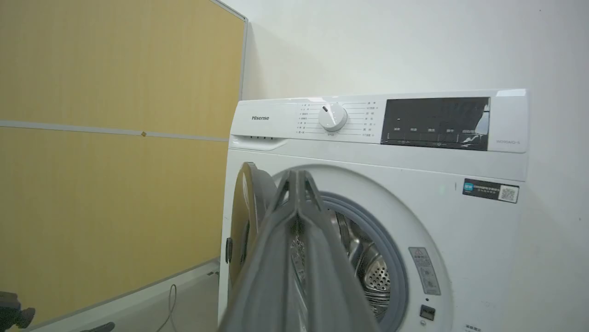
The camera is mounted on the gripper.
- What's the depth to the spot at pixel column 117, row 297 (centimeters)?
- 92.5 centimeters
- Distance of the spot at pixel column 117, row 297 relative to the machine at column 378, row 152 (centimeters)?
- 118.9 centimeters
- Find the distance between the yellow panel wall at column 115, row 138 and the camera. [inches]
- 34.6 inches
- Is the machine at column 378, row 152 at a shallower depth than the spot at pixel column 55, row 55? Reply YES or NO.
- YES
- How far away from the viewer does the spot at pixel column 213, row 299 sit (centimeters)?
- 104.5 centimeters
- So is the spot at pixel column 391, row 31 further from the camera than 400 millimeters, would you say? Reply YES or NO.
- YES
